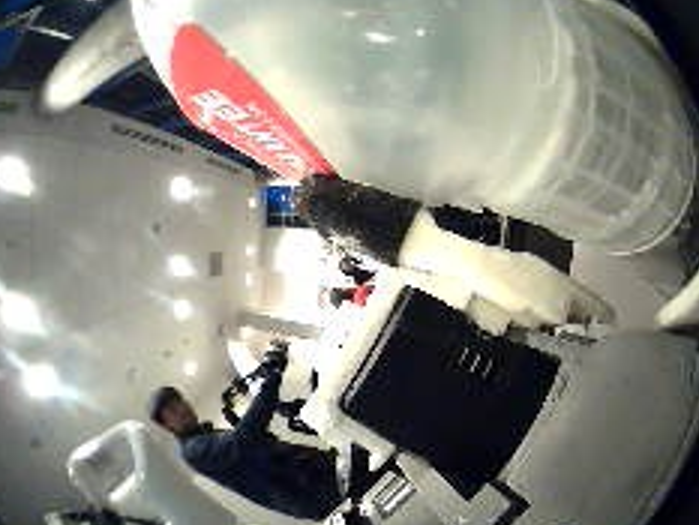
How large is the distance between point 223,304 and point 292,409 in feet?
14.83

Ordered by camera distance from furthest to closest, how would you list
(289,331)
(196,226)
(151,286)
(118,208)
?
(289,331)
(196,226)
(151,286)
(118,208)

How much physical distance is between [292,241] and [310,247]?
1.838 feet

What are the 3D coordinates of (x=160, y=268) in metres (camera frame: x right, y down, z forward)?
(-3.145, 0.074, 3.021)

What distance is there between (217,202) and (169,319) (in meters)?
2.60

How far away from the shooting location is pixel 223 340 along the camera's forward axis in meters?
4.68

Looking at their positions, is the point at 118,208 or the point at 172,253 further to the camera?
the point at 172,253

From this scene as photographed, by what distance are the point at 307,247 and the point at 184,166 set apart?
12.151ft

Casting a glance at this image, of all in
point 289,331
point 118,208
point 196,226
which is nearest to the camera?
point 118,208

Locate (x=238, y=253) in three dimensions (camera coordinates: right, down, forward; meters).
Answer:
(-2.694, -0.238, 5.141)

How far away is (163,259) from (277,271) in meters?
3.37

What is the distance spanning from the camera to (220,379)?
14.772 ft

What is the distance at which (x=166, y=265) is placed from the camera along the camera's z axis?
3145mm

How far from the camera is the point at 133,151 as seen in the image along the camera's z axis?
2.25 m

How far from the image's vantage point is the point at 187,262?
11.851 ft

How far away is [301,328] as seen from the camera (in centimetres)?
527.9

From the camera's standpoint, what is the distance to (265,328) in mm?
5168

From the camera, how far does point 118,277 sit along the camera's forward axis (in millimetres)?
2246

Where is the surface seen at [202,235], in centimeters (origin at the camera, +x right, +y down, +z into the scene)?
(-291.5, -57.2, 396.1)

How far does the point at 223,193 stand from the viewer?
444.9 cm

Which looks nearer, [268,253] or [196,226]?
[196,226]

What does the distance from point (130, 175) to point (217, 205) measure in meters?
2.06
